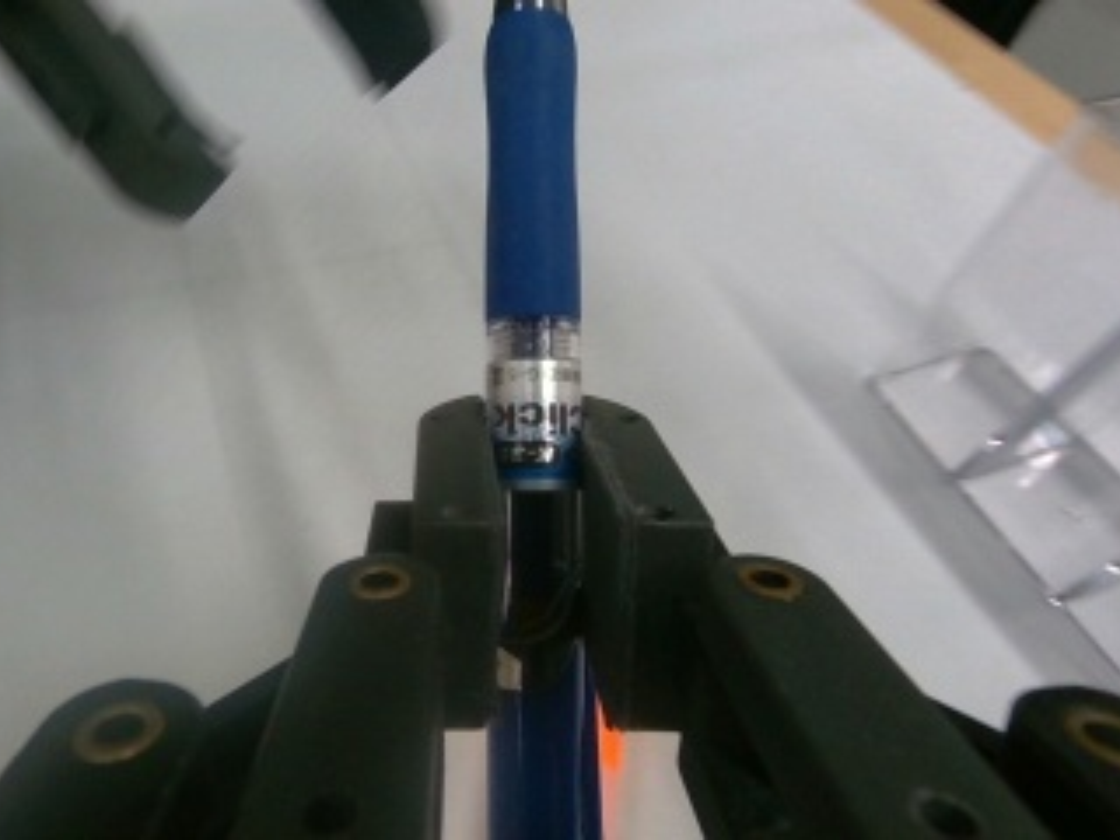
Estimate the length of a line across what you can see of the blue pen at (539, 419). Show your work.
Physical size: about 1.0 cm
Endpoints: (495, 420), (582, 419)
Size in the image = sqrt((582 - 495)^2 + (420 - 419)^2) = 87 px
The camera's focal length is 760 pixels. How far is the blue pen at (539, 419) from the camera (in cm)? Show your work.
Depth = focal length * physical size / size in the image = 760 * 1.0 / 87 = 8.7 cm
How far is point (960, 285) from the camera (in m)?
0.21
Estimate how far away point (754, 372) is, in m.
0.25
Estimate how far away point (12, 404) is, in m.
0.22
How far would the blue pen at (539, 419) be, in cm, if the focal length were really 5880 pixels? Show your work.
Depth = focal length * physical size / size in the image = 5880 * 1.0 / 87 = 67.6 cm
